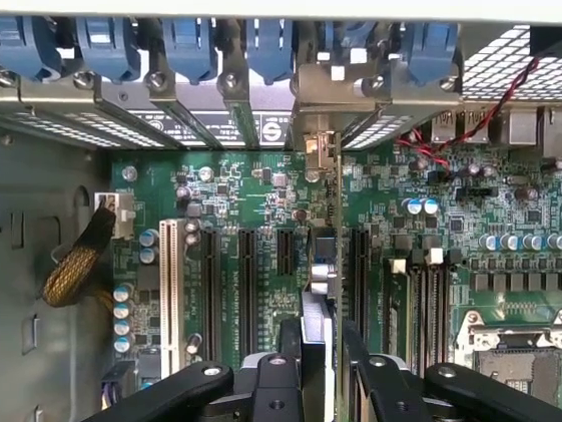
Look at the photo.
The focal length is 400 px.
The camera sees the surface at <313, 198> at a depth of 22.0cm.
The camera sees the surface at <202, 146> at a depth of 21.3cm.
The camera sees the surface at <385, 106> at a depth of 11.5cm.
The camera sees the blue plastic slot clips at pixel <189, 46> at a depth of 9.6cm.
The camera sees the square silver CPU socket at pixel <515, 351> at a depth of 22.3cm.
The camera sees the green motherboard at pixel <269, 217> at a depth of 22.0cm.
